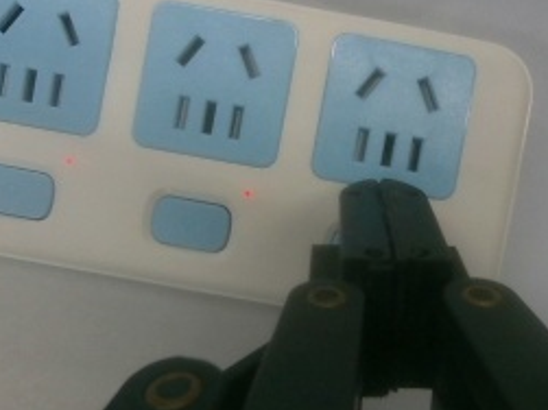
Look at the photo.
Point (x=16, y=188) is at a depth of 0.117m.
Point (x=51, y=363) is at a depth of 0.149m.
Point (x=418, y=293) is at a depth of 0.074m.
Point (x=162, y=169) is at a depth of 0.112m.
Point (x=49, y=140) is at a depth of 0.115m.
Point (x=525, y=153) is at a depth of 0.131m.
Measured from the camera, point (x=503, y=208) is 0.105m away.
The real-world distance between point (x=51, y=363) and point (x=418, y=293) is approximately 0.120m.
